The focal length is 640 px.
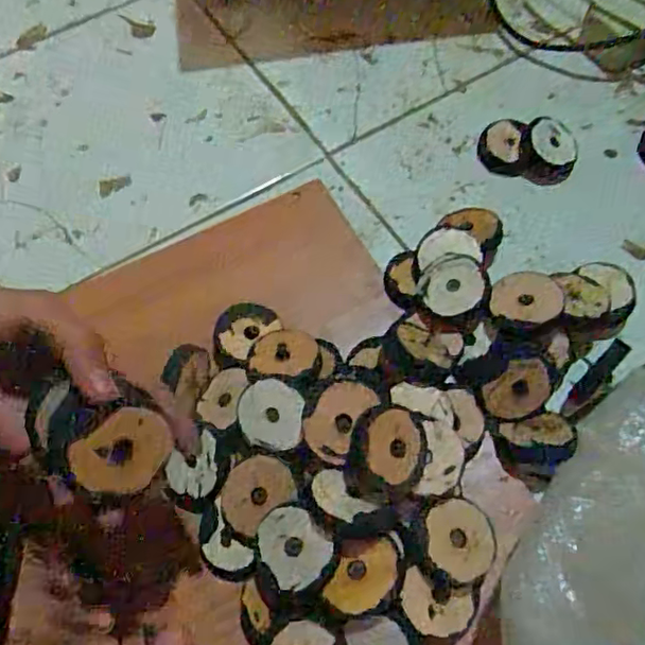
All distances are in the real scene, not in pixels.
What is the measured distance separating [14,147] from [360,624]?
0.51 metres

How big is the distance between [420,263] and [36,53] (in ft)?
1.52

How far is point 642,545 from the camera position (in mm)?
386

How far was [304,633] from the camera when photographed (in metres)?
0.36

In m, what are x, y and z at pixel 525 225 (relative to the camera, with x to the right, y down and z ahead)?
(0.168, -0.080, 0.528)

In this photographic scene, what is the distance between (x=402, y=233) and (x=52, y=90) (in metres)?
0.37

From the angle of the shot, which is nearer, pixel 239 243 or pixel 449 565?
pixel 449 565

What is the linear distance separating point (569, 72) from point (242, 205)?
0.33 metres

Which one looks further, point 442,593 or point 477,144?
point 477,144

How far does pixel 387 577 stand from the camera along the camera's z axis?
363 mm

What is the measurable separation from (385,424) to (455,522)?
0.08m

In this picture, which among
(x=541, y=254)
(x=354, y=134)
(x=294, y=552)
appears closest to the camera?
(x=294, y=552)

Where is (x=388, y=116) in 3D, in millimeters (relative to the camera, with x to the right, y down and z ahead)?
(61, -191, 590)

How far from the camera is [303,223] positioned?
53.4 centimetres

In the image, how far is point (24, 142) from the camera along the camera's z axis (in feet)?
1.94

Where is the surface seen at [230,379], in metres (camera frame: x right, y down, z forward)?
(-0.065, 0.040, 0.450)

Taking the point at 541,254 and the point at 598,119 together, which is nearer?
the point at 541,254

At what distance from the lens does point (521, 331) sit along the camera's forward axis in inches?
17.85

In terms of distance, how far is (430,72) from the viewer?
60.8cm

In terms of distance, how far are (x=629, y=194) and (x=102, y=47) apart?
1.732ft

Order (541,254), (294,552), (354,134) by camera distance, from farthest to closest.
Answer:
(354,134) > (541,254) > (294,552)

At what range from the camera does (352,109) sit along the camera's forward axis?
594 millimetres

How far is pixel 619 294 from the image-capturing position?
46.4 centimetres
